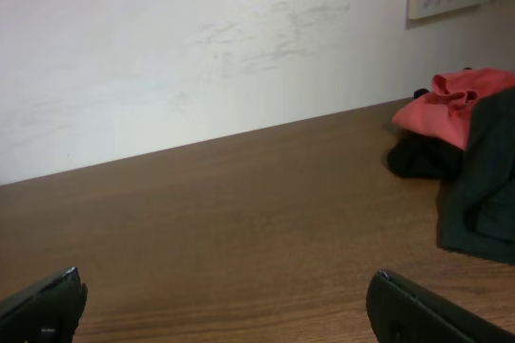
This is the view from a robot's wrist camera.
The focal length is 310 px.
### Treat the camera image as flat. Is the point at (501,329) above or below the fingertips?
below

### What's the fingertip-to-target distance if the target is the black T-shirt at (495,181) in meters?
around 0.37 meters

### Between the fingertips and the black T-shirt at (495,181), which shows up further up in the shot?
the black T-shirt at (495,181)

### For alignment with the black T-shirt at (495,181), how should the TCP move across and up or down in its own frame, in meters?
right: 0.29 meters and down: 0.08 meters

